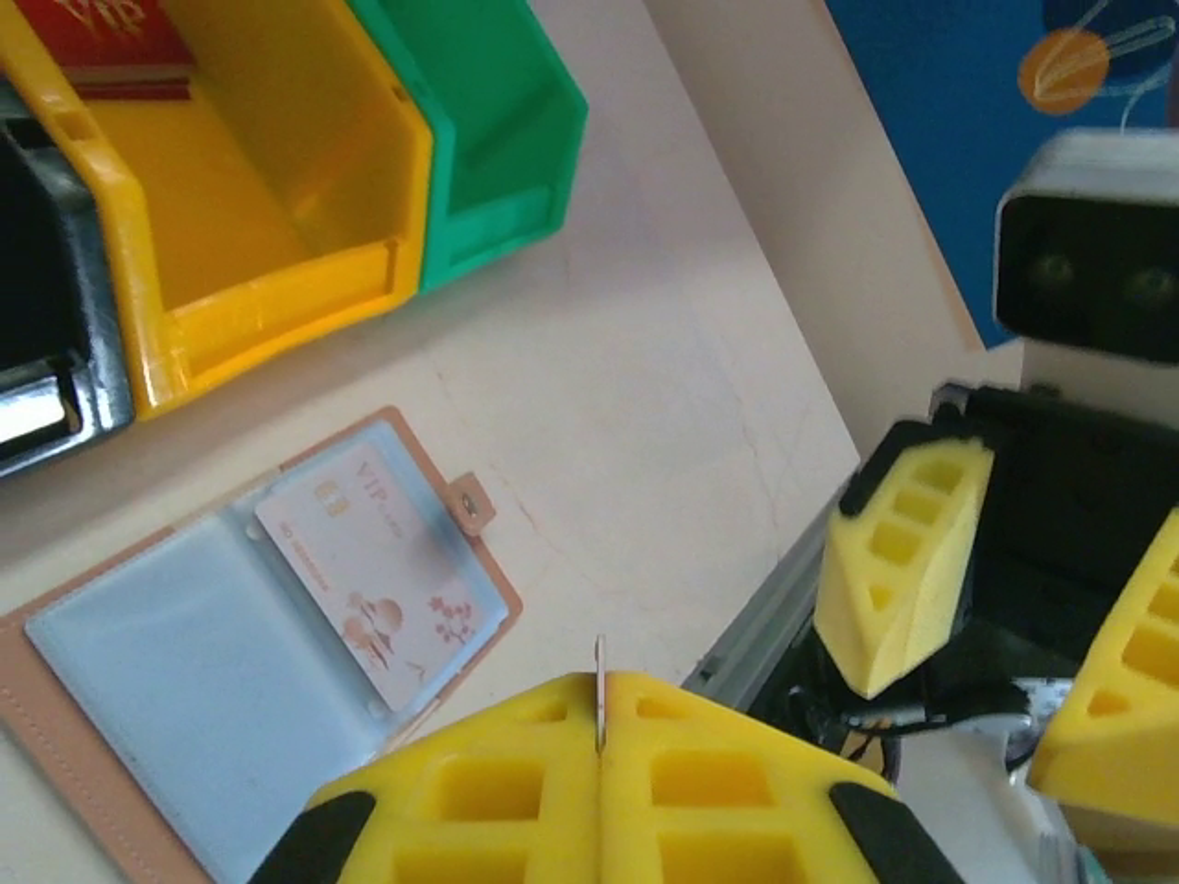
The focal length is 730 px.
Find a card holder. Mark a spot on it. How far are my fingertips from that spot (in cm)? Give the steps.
Where the fingertips would meet: at (602, 710), depth: about 9.4 cm
Card holder: at (218, 680), depth: about 21.2 cm
Forward = object depth - fingertip depth = 21.2 - 9.4 = 11.8 cm
Right of the fingertips: about -11.1 cm
Down from the fingertips: about 3.6 cm
Distance = sqrt(forward^2 + right^2 + down^2) = sqrt(11.8^2 + (-11.1)^2 + 3.6^2) = 16.6 cm
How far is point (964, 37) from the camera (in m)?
0.61
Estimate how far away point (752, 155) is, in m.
0.72
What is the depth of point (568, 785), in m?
0.07
